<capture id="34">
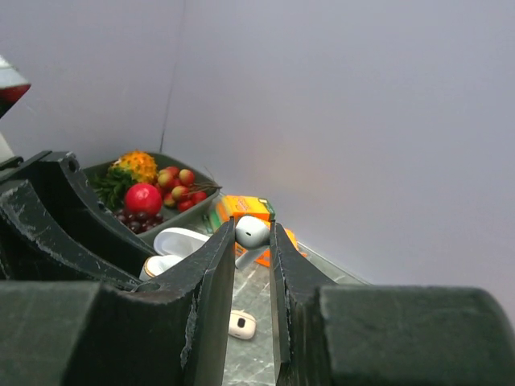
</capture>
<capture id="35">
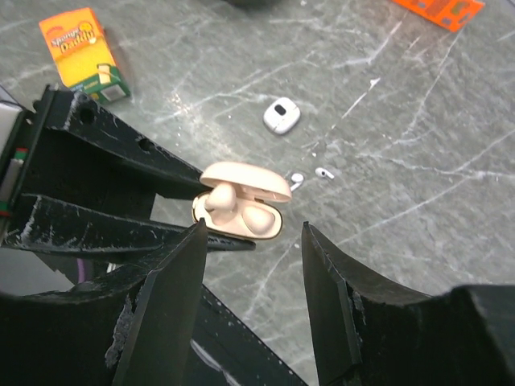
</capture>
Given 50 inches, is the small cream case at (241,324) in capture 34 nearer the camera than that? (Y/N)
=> Y
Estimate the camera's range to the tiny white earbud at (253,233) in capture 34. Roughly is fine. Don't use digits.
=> six inches
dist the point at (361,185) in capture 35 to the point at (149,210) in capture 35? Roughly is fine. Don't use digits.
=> fourteen inches
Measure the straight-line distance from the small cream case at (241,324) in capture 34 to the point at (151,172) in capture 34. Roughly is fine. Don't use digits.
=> seventeen inches
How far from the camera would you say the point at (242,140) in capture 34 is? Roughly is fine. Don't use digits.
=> thirty-four inches
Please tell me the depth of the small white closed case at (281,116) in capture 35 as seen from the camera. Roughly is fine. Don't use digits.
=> nineteen inches
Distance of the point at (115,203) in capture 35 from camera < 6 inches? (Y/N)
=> N
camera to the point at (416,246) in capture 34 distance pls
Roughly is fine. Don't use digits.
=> twenty-eight inches
